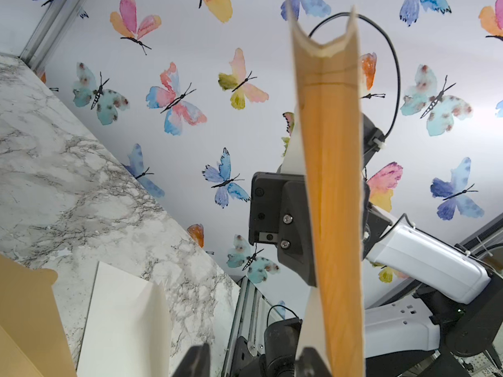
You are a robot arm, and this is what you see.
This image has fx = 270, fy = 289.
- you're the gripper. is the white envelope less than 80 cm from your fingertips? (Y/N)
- Y.
